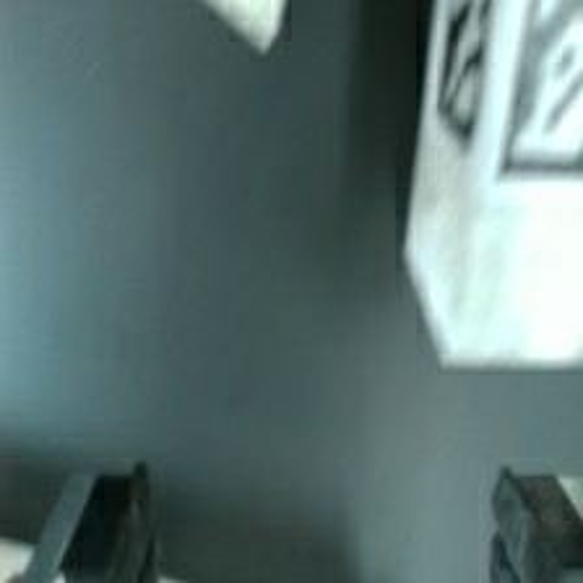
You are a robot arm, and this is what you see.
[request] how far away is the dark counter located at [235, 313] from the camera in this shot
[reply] 0.114 metres.
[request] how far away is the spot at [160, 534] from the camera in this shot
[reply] 0.131 metres.
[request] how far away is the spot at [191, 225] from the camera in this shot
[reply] 0.107 metres.
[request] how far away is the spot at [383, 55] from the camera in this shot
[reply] 0.098 metres.
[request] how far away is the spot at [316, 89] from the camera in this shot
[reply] 0.100 metres.
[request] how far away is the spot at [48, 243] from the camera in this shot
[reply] 0.106 metres.
